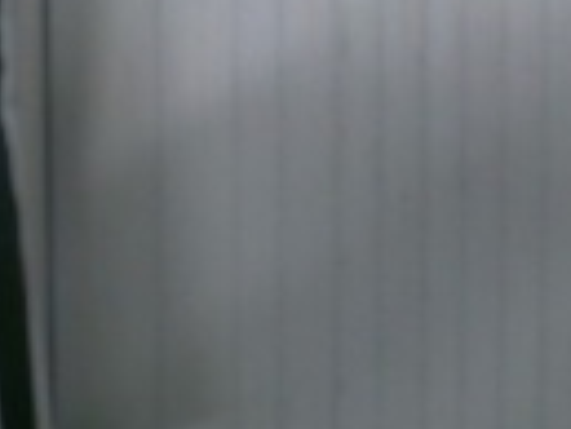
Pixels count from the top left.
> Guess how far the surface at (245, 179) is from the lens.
6 centimetres
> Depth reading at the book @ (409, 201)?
7 centimetres
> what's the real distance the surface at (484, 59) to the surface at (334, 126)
1 centimetre
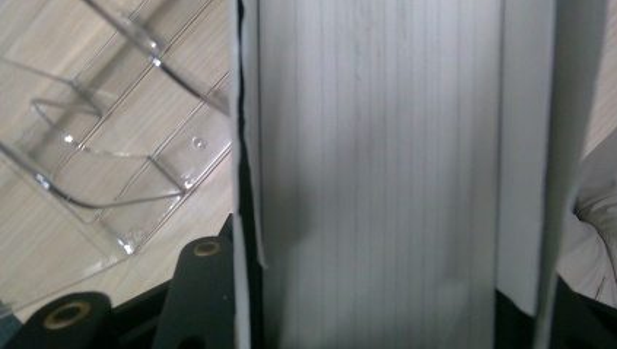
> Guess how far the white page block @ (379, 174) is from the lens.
6 centimetres
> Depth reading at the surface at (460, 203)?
6 centimetres
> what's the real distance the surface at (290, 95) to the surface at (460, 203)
4 centimetres
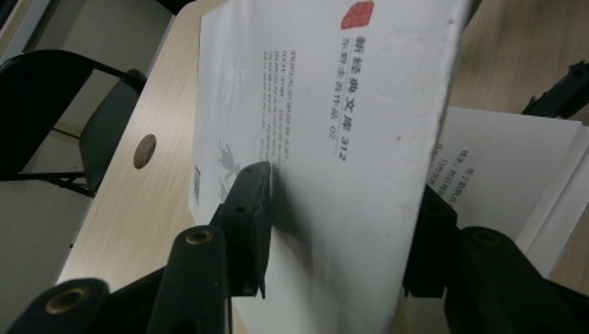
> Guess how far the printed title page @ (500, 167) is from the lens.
12 centimetres
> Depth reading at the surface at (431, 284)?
8 centimetres
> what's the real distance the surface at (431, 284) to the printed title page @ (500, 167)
7 centimetres
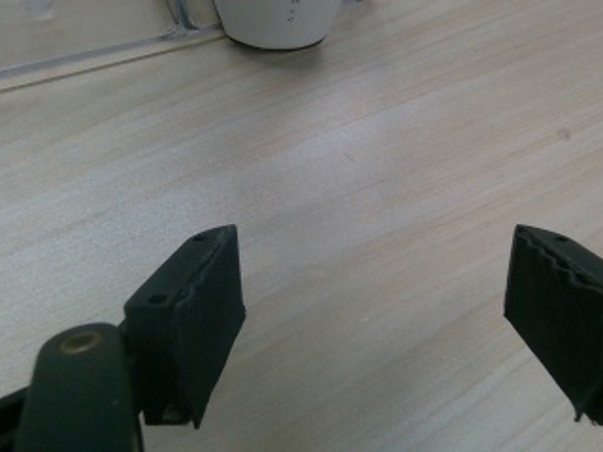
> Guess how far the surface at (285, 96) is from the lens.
15 centimetres
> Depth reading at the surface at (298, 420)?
13 centimetres
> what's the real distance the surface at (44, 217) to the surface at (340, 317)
10 centimetres
